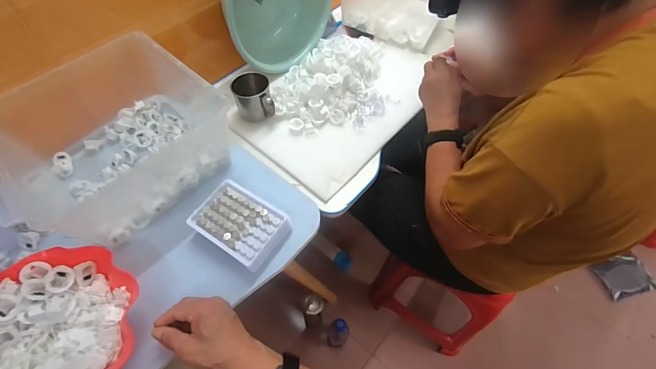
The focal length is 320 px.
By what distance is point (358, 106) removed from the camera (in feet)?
2.460

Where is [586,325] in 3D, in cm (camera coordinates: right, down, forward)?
(88.7, 48.5, 115.2)

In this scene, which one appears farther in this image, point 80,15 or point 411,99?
point 411,99

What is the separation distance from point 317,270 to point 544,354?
0.839 m

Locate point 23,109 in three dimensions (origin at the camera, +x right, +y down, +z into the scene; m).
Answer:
(-0.509, -0.125, 0.523)

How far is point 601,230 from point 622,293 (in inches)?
41.92

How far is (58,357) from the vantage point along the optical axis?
15.13 inches

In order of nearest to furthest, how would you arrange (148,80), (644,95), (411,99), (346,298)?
1. (644,95)
2. (148,80)
3. (411,99)
4. (346,298)

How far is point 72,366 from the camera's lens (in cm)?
37.9

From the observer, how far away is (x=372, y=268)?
118.7 cm

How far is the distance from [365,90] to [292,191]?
35.0cm

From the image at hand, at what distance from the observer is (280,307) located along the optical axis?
43.52 inches

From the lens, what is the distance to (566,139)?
38.1 centimetres

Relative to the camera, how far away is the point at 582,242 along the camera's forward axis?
475mm

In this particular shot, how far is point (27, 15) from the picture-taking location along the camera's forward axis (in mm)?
487

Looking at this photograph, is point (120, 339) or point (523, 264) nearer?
point (120, 339)

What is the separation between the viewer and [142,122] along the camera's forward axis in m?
0.627

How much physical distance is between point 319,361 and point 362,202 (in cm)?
63.2

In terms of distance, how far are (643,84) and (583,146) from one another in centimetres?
8.8

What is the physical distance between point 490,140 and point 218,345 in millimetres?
437

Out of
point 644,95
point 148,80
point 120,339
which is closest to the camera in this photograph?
point 644,95

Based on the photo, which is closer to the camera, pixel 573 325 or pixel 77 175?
pixel 77 175

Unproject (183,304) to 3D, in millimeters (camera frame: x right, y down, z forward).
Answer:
(-186, 154, 411)
